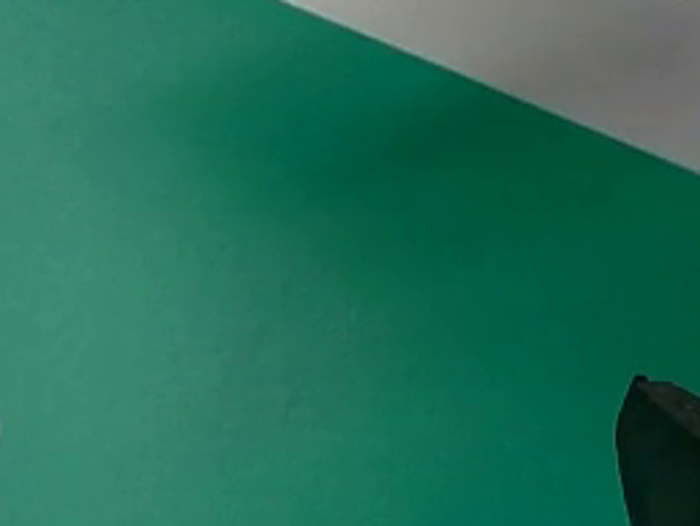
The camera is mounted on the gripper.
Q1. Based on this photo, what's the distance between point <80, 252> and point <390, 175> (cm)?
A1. 7

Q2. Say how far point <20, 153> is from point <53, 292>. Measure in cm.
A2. 3

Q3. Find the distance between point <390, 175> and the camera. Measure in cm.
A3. 23

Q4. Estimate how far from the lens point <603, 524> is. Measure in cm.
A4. 25

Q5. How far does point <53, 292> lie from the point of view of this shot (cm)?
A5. 23

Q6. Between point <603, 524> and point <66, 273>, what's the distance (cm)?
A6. 14

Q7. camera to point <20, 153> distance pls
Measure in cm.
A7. 23

